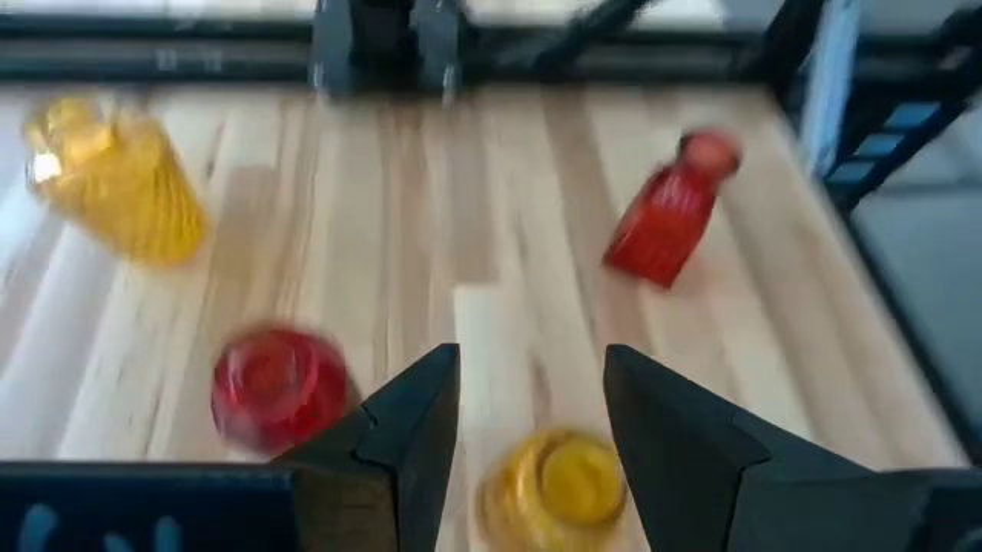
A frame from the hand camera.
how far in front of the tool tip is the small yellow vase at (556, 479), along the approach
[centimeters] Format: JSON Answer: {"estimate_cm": 5.3}
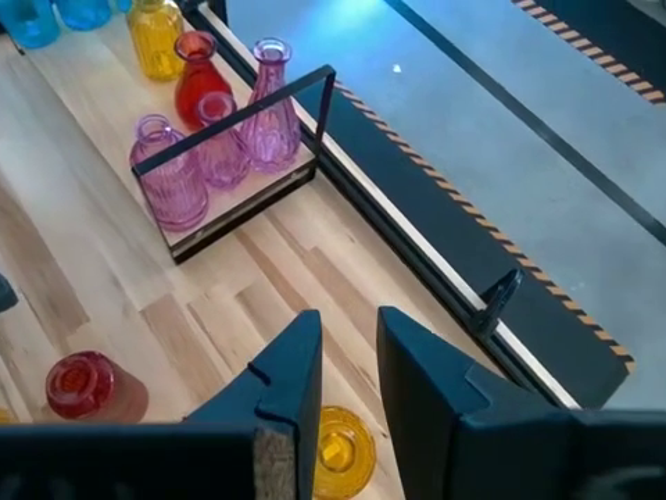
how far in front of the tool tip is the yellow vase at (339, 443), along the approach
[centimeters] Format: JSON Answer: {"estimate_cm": 18.9}
